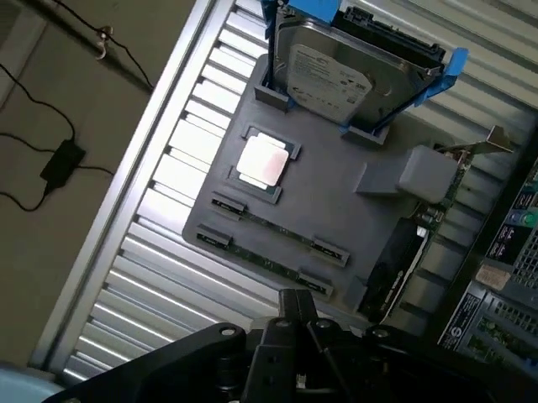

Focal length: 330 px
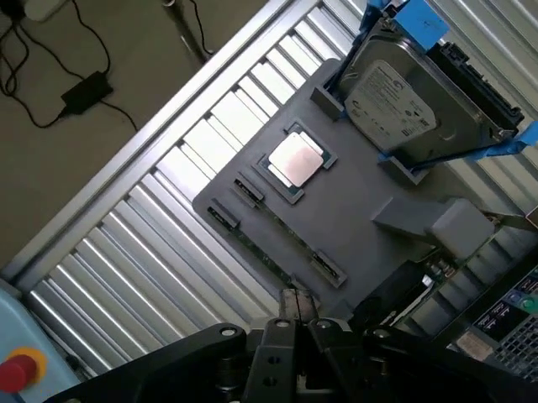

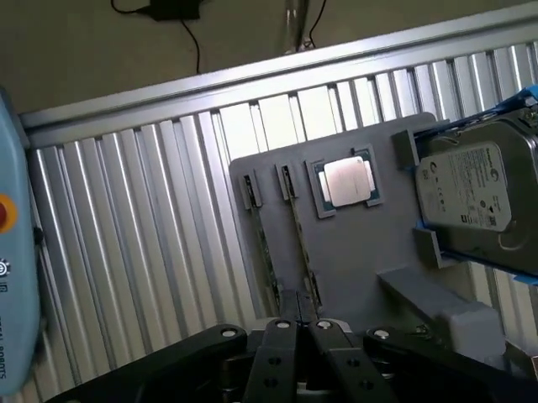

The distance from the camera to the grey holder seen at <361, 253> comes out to 32 cm.
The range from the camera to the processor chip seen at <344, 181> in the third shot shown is 31 cm.
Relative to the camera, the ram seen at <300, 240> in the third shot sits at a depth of 32 cm.
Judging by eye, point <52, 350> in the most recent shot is 34 cm from the camera.
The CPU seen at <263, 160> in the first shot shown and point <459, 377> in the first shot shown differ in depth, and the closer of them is point <459, 377> in the first shot shown.
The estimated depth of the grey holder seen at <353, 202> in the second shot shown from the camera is 33 cm.
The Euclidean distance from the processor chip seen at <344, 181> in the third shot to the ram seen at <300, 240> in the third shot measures 7 cm.
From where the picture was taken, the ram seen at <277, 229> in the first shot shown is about 33 cm away.
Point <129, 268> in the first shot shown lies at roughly 35 cm from the camera.
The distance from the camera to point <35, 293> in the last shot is 30 cm.
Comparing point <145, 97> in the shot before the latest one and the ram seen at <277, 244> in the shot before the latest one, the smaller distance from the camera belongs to the ram seen at <277, 244> in the shot before the latest one.
